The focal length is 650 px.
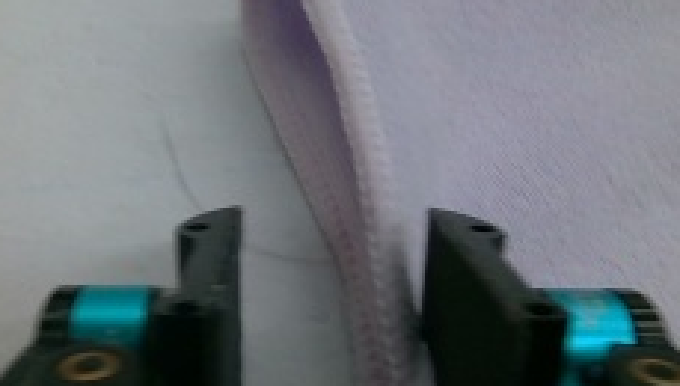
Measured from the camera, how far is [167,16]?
5.93 inches

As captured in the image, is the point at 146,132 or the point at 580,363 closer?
the point at 580,363

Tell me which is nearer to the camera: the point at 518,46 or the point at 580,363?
the point at 580,363

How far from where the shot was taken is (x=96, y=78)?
0.438ft

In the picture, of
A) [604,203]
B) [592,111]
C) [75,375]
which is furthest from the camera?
[592,111]

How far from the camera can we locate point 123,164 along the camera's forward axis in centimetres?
12.3

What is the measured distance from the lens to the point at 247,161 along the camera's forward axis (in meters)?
0.131

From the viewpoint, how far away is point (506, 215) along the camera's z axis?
132 millimetres

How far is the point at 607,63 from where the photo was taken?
17.9 cm

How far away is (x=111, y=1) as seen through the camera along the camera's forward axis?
149 millimetres

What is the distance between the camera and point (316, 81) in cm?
12.5

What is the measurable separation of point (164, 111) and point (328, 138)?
0.039 metres

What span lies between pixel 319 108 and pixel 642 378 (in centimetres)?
7.2

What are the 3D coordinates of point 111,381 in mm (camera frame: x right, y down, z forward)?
(-23, 19, 61)

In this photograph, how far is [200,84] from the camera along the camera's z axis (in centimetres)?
14.1

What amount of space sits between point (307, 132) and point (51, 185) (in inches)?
1.93

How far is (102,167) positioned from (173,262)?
2.5 centimetres

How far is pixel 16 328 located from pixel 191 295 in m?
0.048

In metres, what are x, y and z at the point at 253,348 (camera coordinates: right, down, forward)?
(-0.015, 0.027, 0.109)

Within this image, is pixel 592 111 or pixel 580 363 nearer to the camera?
pixel 580 363

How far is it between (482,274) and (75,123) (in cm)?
8.7

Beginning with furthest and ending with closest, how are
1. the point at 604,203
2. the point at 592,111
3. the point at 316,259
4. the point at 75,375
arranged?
the point at 592,111
the point at 604,203
the point at 316,259
the point at 75,375

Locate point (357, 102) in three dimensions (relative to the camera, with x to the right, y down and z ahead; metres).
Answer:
(0.002, -0.014, 0.104)
